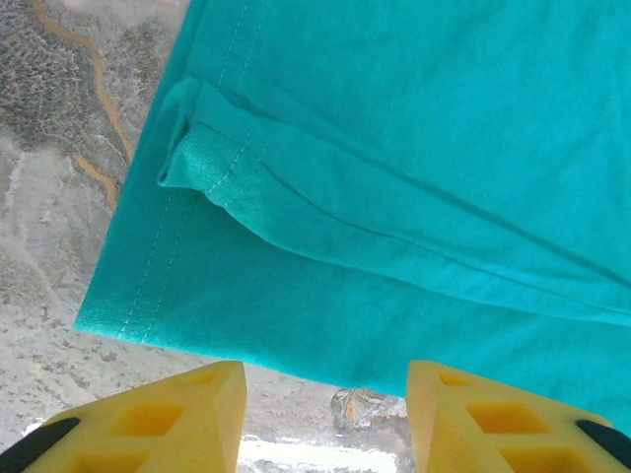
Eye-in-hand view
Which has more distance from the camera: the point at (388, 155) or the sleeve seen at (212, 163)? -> the point at (388, 155)
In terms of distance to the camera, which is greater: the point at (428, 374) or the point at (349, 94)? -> the point at (349, 94)
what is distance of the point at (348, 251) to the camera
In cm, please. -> 13.4 cm
